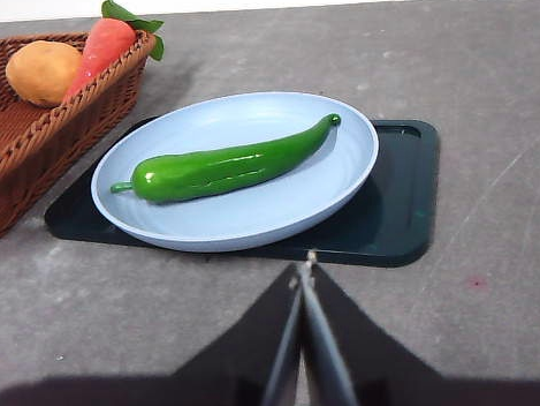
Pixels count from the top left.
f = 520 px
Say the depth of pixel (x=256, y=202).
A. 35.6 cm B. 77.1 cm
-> A
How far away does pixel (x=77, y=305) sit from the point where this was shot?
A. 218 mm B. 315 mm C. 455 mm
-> B
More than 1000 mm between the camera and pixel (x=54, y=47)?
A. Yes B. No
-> B
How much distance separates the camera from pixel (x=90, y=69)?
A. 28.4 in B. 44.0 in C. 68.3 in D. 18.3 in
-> D
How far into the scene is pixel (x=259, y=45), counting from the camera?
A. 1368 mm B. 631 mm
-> B
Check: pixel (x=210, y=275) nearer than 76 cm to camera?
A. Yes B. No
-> A
